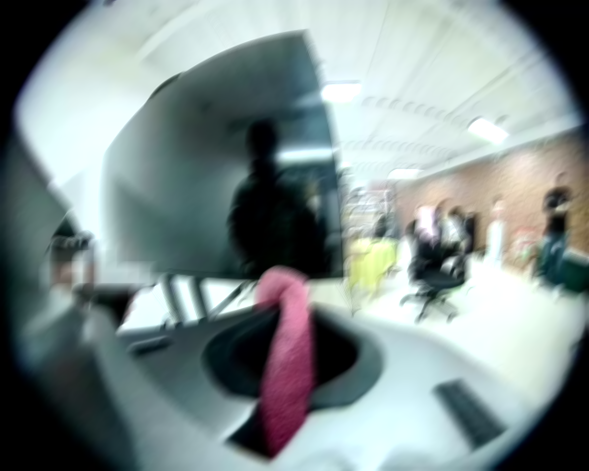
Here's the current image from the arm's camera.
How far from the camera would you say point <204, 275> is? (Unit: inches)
I'd say 11.7 inches.
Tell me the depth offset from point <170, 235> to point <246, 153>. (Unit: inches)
Depth difference is -1.8 inches.
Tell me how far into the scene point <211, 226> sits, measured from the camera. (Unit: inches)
Roughly 11.1 inches from the viewpoint.
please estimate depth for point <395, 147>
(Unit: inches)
The camera is 99.2 inches from point <395, 147>.
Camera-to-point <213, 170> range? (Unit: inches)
It's about 10.7 inches away.
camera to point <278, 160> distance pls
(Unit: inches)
9.9 inches.
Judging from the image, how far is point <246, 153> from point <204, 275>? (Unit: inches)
It comes to 11.8 inches.
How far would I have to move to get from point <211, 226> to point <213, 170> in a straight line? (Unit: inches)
Around 5.1 inches, point to point.
